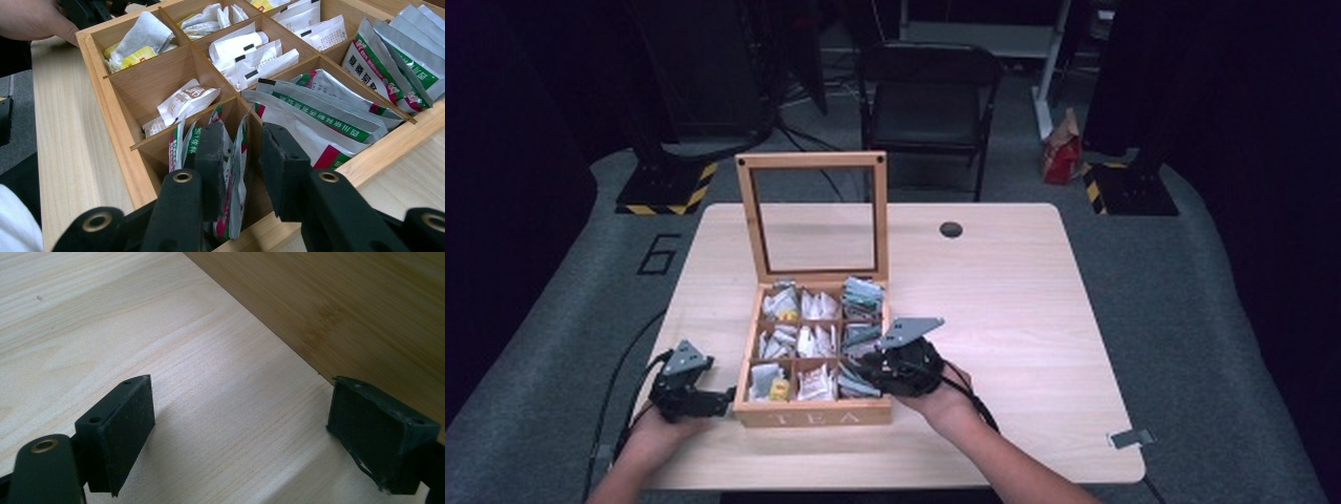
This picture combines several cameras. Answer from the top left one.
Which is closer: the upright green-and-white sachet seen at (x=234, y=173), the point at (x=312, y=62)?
upright green-and-white sachet seen at (x=234, y=173)
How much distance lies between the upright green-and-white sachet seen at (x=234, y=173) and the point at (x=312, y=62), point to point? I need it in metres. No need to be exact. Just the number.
0.11
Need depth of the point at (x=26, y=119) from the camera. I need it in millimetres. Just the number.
1108
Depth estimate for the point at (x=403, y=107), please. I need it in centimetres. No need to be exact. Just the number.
13
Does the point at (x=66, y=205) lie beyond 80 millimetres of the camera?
yes
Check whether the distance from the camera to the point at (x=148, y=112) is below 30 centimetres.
yes
